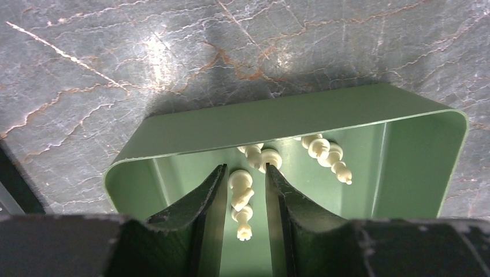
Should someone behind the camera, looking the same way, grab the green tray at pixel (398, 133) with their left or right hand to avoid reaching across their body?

right

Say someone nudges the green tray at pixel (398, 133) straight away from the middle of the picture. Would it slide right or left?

right

